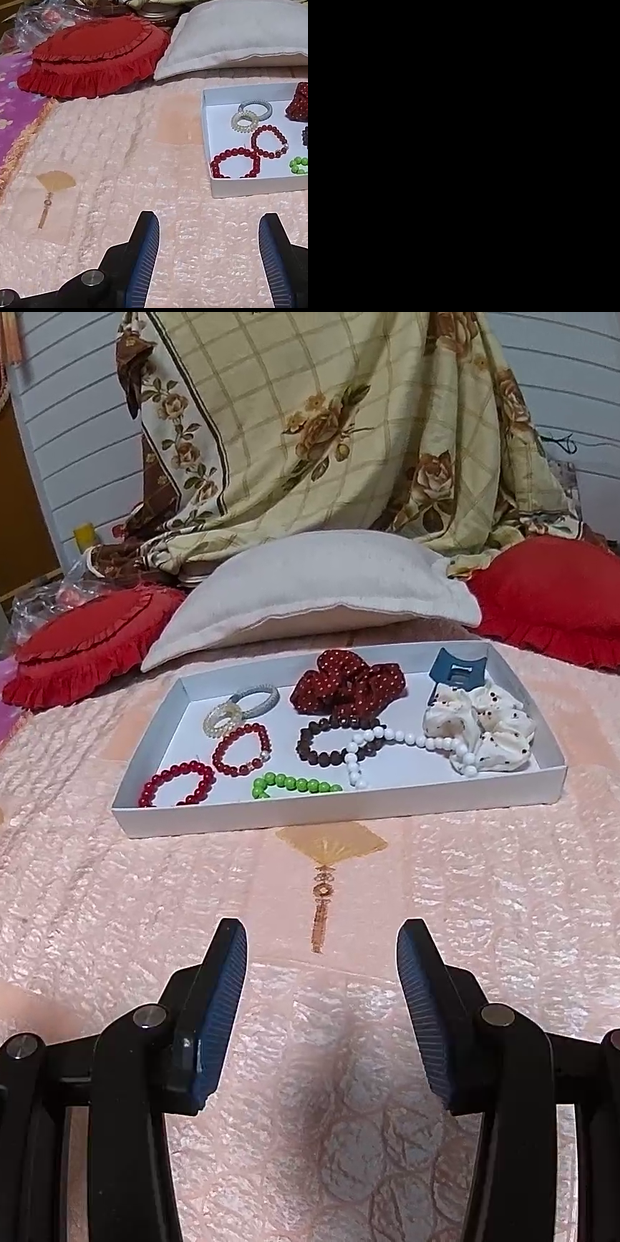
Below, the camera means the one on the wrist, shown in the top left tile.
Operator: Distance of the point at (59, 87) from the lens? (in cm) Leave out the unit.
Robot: 59.7
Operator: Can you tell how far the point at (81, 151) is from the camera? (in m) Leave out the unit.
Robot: 0.472
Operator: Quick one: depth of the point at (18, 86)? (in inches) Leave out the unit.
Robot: 28.0
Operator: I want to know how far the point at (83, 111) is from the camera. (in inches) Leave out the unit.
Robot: 22.1
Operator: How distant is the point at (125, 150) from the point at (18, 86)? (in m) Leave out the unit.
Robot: 0.431
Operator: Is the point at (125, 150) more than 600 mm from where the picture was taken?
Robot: no
